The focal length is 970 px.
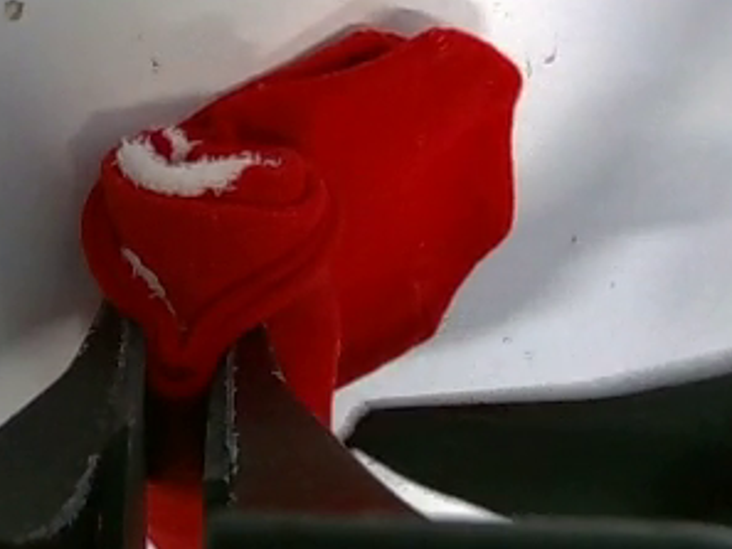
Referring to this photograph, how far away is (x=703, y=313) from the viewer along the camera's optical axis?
0.365 m

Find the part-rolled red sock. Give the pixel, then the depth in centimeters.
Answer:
(361, 176), 16.3 centimeters

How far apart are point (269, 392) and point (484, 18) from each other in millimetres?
105

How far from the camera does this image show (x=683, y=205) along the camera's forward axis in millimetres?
297

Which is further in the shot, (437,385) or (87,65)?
(437,385)

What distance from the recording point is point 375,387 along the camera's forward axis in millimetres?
233

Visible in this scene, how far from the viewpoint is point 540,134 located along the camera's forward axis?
22.0cm

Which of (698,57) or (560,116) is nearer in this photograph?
(560,116)

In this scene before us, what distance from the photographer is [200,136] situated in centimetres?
14.1

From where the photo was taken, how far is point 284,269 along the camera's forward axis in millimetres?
132

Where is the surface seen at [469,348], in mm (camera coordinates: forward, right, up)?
(255, 26, -19)

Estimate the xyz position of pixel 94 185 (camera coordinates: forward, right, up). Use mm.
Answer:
(139, -40, 13)

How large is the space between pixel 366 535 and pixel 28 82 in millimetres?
105

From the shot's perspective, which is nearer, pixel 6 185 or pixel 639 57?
pixel 6 185

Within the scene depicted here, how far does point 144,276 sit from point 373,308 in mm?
67

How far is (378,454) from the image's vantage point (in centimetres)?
19.5

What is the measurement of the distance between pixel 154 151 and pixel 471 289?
4.76 inches

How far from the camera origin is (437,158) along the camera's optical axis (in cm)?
17.4
